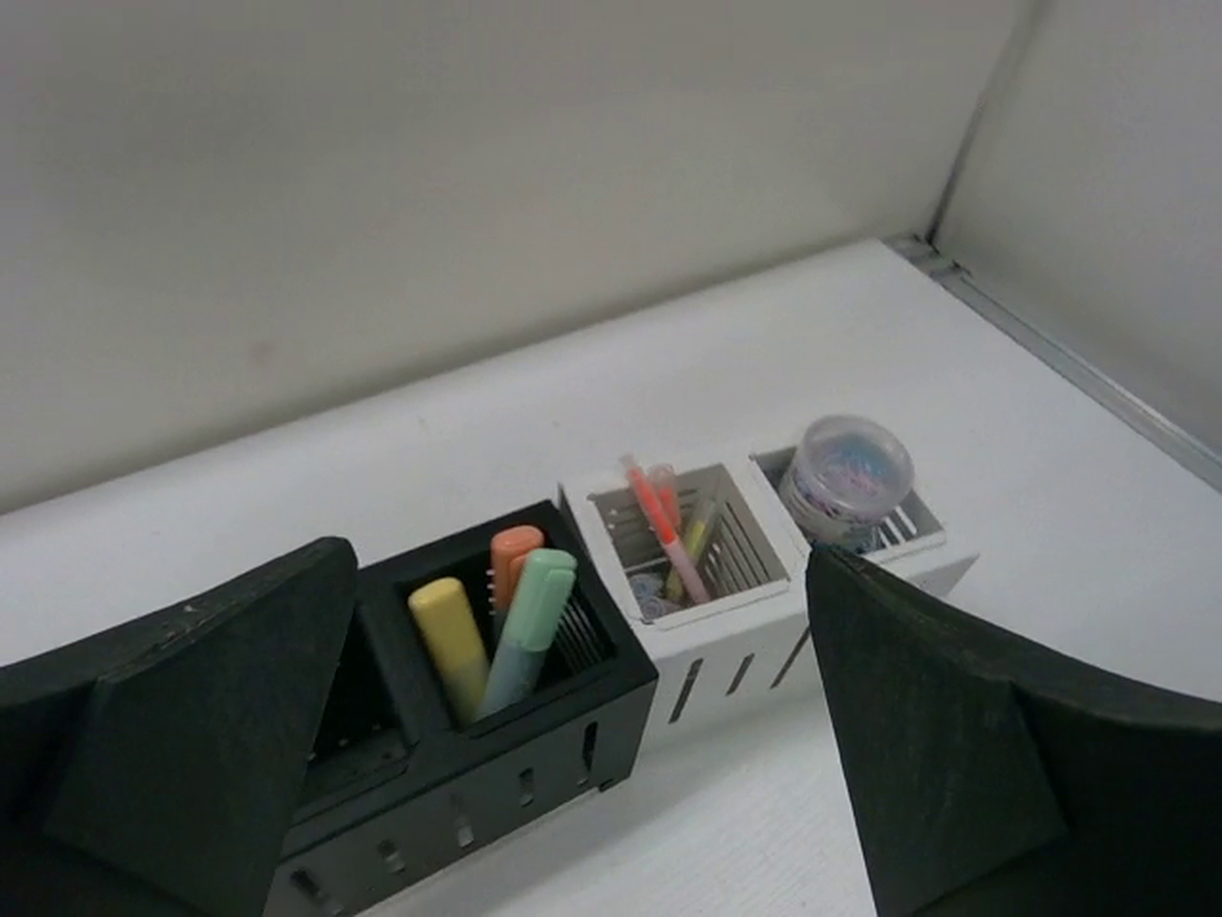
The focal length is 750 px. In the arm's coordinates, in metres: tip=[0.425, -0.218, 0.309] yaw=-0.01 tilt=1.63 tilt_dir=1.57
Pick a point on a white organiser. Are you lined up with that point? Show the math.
White organiser: at (732, 658)
Going straight down, the gripper lands at: (545, 911)
Offset right in the picture ≈ 0.080 m
Offset up in the picture ≈ 0.086 m
Picture right, in the arm's axes = (cos(yaw), sin(yaw)) = (cos(-0.01), sin(-0.01)) = (1.000, -0.010)
Picture up, in the arm's axes = (-sin(yaw), cos(yaw)) = (0.010, 1.000)
Move = offset right · picture right + offset up · picture up = 0.080 · (1.000, -0.010) + 0.086 · (0.010, 1.000) = (0.081, 0.085) m
New position = tip + move = (0.425, -0.218) + (0.081, 0.085) = (0.506, -0.133) m
Distance to move = √(0.081² + 0.085²) = 0.117 m
Lined up (within 0.02 m)? 0.117 ≥ 0.02, so no
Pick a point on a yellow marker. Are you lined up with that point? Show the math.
Yellow marker: at (440, 606)
Going straight down, the gripper lands at: (545, 911)
Offset right in the picture ≈ -0.055 m
Offset up in the picture ≈ 0.090 m
Picture right, in the arm's axes = (cos(yaw), sin(yaw)) = (cos(-0.01), sin(-0.01)) = (1.000, -0.010)
Picture up, in the arm's axes = (-sin(yaw), cos(yaw)) = (0.010, 1.000)
Move = offset right · picture right + offset up · picture up = -0.055 · (1.000, -0.010) + 0.090 · (0.010, 1.000) = (-0.054, 0.091) m
New position = tip + move = (0.425, -0.218) + (-0.054, 0.091) = (0.371, -0.127) m
Distance to move = √((-0.054)² + 0.091²) = 0.106 m
Lined up (within 0.02 m)? 0.106 ≥ 0.02, so no
